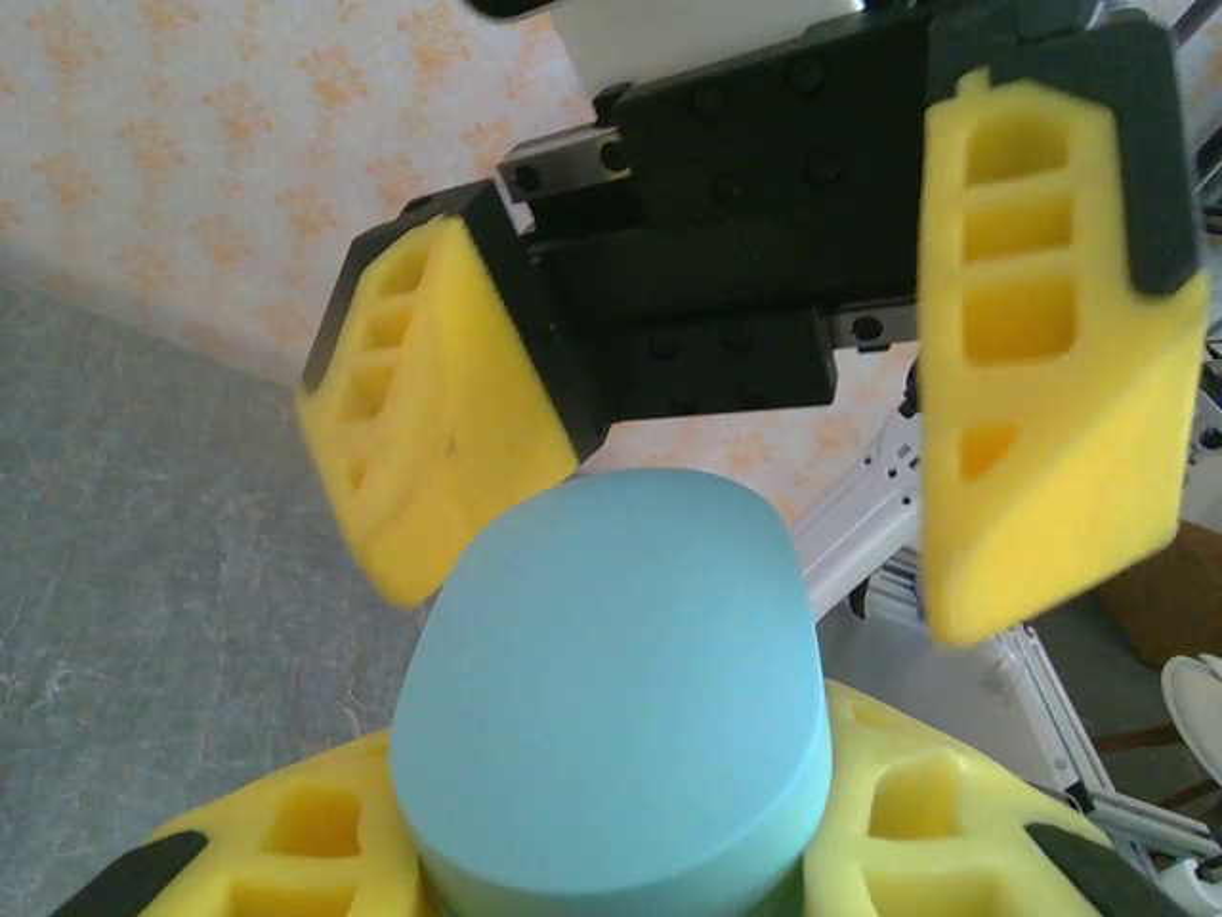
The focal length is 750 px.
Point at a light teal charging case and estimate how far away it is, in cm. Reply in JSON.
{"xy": [613, 744], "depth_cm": 6.2}
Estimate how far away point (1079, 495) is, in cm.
7.3
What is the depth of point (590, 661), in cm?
7.0
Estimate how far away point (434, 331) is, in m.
0.12
